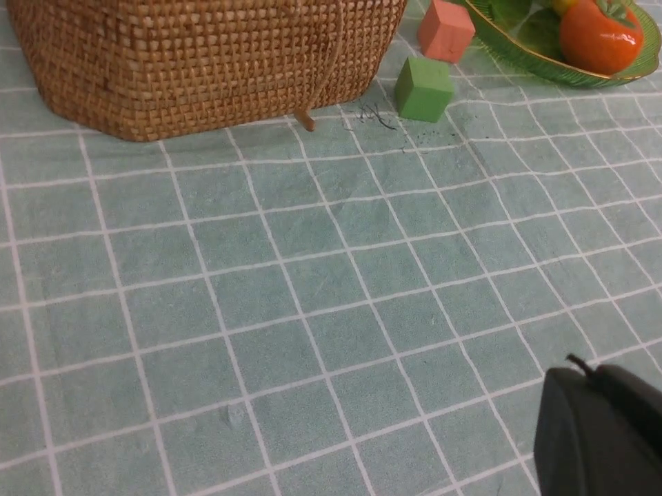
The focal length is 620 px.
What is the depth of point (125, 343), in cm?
33.9
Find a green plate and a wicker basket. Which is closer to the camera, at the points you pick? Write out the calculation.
Green plate: at (517, 25), depth ≈ 66.4 cm
Wicker basket: at (158, 69), depth ≈ 36.9 cm
Comparison: 36.9 < 66.4
Closer to the camera: wicker basket
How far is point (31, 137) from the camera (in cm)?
39.6
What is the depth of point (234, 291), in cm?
38.0
